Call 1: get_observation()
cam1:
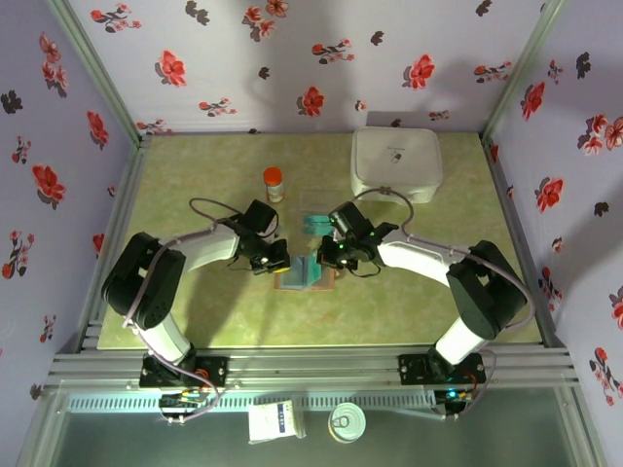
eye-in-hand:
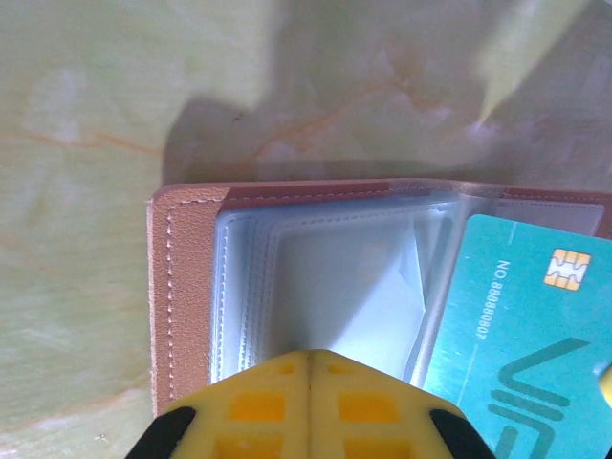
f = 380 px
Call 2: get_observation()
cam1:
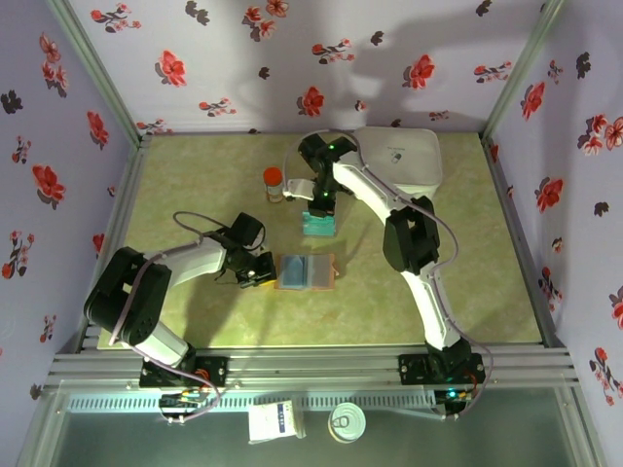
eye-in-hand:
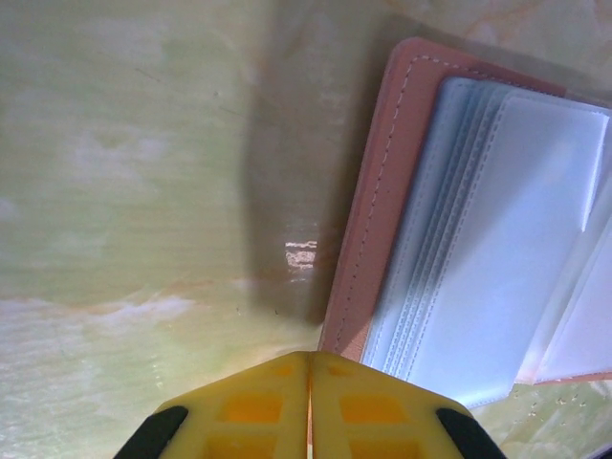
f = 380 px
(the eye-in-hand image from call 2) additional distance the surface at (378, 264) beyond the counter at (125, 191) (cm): 2.4
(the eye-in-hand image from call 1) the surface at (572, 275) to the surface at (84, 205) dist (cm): 11.3
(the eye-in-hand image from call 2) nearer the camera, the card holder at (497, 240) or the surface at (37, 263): surface at (37, 263)
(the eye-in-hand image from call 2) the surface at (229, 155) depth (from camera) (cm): 6.9
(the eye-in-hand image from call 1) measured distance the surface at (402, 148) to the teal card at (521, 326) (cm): 6.0
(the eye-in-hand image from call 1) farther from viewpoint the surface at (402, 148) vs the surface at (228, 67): surface at (402, 148)
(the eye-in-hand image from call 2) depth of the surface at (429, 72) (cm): 7.4
